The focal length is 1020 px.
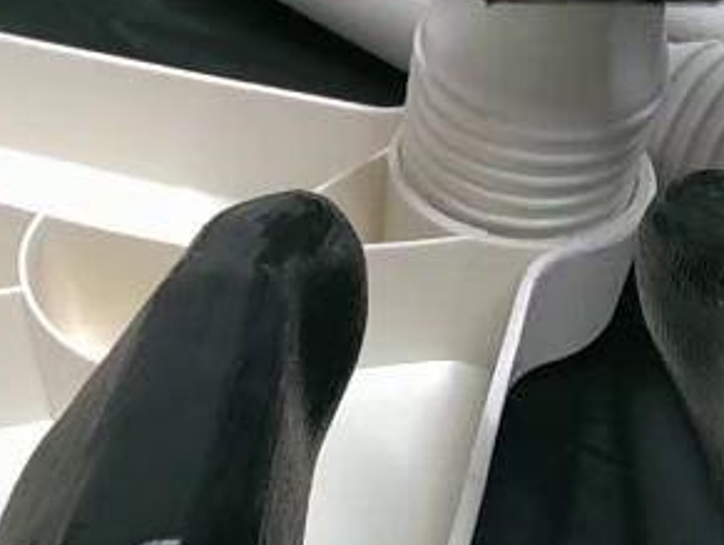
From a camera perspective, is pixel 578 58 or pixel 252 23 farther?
pixel 252 23

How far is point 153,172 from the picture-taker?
25.8 centimetres

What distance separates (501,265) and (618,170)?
2.9cm

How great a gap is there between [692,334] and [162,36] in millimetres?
270

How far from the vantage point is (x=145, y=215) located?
0.816 ft

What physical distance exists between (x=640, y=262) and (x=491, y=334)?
0.311 feet

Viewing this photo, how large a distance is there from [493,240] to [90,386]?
13.0cm

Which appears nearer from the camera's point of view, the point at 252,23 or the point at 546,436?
the point at 546,436

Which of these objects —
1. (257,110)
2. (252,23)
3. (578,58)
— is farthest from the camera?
(252,23)

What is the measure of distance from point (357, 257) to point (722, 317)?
0.04 m

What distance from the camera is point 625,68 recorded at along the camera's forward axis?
17.7 centimetres

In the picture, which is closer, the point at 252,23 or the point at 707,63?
the point at 707,63

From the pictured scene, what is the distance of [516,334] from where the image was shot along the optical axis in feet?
0.62

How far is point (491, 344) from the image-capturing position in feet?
0.67

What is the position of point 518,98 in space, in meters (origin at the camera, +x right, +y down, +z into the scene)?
(0.028, -0.031, 0.180)

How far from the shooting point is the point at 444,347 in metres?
0.20

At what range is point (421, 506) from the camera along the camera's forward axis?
18.2 cm

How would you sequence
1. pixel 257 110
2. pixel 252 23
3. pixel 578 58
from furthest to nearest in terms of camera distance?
pixel 252 23
pixel 257 110
pixel 578 58

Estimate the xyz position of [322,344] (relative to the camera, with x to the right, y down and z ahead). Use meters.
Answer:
(-0.003, 0.006, 0.086)

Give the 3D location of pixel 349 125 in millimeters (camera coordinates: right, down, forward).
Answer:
(-3, -34, 231)

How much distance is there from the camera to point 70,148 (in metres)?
0.26

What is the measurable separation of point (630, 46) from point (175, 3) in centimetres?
20.9

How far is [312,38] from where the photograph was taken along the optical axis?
33.0 centimetres
